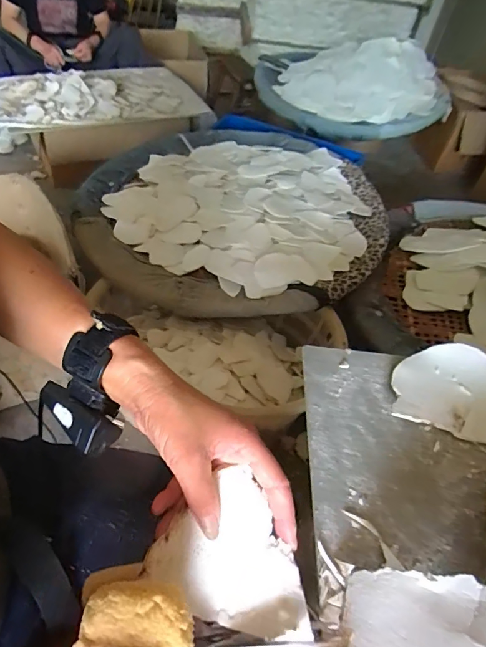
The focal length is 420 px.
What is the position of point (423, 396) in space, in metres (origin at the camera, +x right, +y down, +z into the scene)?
(0.198, 0.086, 0.500)

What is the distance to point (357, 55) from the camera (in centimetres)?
207.6

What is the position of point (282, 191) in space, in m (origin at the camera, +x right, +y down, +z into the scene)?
(0.102, -0.371, 1.274)

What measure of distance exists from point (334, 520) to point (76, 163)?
1792mm

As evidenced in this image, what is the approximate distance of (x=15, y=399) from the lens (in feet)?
3.253

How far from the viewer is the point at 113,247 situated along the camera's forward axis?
3.652ft

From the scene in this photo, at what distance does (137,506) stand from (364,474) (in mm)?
232

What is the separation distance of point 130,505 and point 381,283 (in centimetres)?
90.8

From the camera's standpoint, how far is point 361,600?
33.7 cm

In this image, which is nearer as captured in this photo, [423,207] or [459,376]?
[459,376]

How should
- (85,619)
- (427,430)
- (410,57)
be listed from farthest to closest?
(410,57) > (427,430) > (85,619)

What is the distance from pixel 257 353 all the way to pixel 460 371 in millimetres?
514

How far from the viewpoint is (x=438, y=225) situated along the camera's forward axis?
1348mm

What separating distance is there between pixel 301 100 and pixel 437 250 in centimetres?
143.3

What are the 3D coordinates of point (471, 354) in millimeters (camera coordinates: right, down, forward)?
(272, 42, 552)

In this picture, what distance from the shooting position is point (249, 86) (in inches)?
97.43

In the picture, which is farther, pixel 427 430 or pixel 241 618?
pixel 427 430

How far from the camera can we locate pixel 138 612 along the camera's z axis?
0.197 meters

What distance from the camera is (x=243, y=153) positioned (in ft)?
4.928

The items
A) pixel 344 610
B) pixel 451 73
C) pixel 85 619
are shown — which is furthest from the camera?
pixel 451 73

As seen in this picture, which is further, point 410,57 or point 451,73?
point 451,73

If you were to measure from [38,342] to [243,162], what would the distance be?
1.275 m

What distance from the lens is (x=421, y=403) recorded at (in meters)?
0.492
